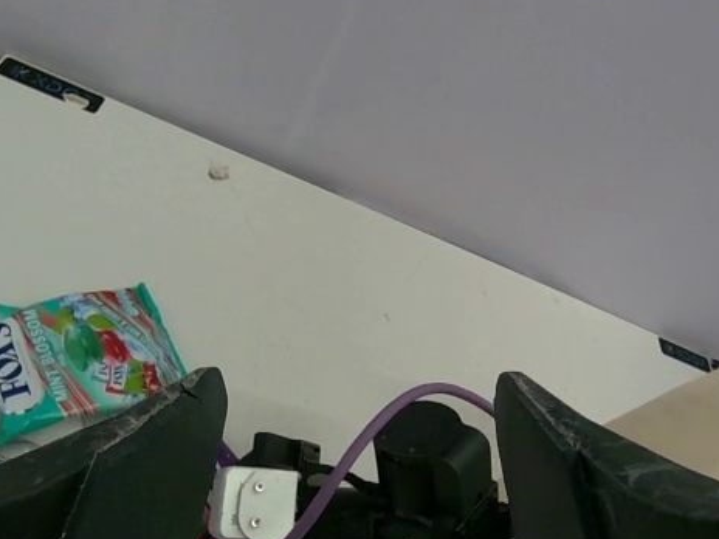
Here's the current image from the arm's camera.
Of point (x=113, y=113) and point (x=485, y=251), which lies nearer to the camera?
1. point (x=113, y=113) 2. point (x=485, y=251)
1.
From where this photo was taken, how far away is point (x=399, y=185)?
1. 8.4 centimetres 2. 38.4 centimetres 3. 81.9 centimetres 4. 18.0 centimetres
3.
Point (x=237, y=274) — depth?
1. 120.7 centimetres 2. 67.5 centimetres 3. 37.8 centimetres 4. 215.8 centimetres
2.
Range to point (x=433, y=418)?
1. 68.3 centimetres 2. 37.5 centimetres
2.
Point (x=491, y=264) further away than point (x=265, y=528)?
1. No 2. Yes
2.
Length of the straight line joining point (x=265, y=528) and point (x=485, y=251)?
1. 19.5 centimetres 2. 42.3 centimetres 3. 28.7 centimetres 4. 62.3 centimetres
4.
